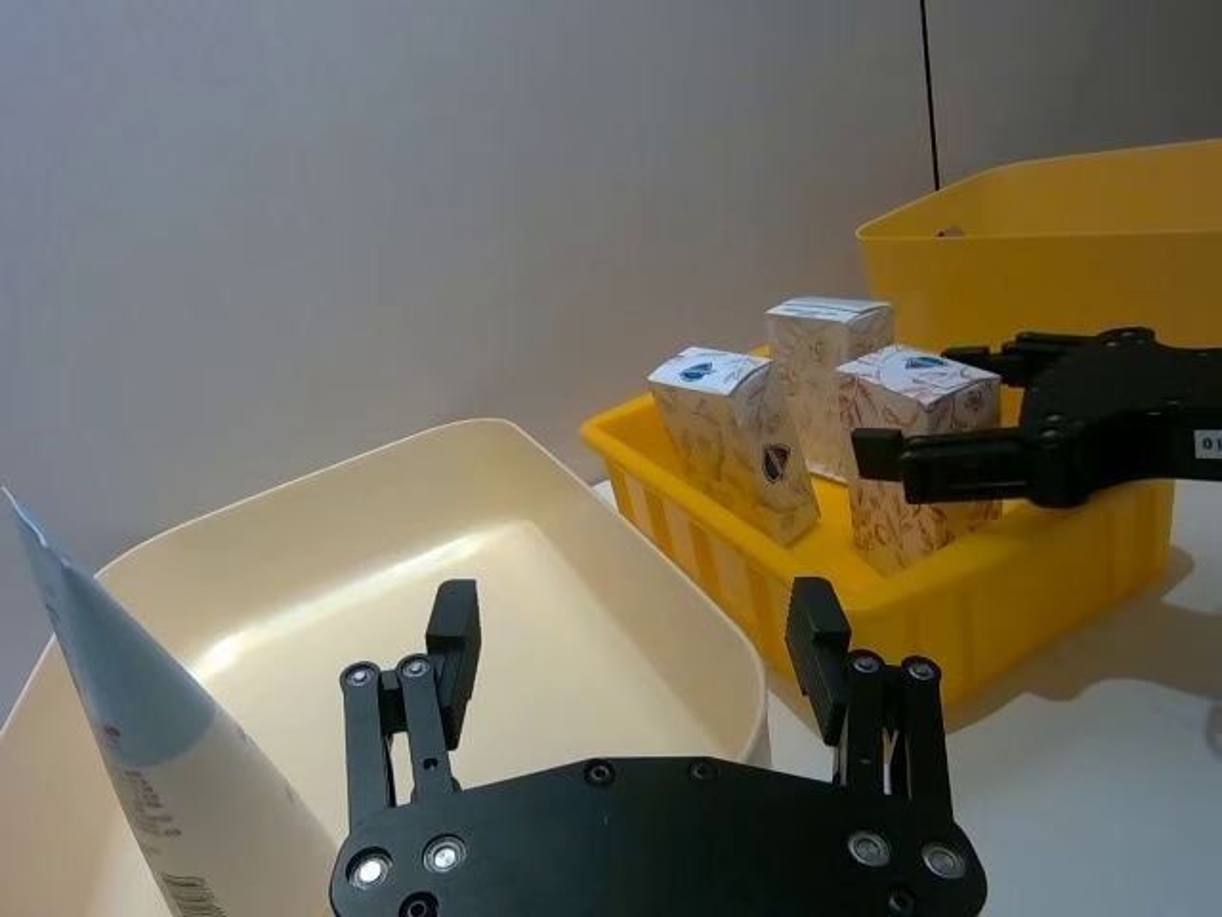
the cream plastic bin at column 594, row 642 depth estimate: 14.3 in
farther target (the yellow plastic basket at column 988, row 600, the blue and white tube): the yellow plastic basket
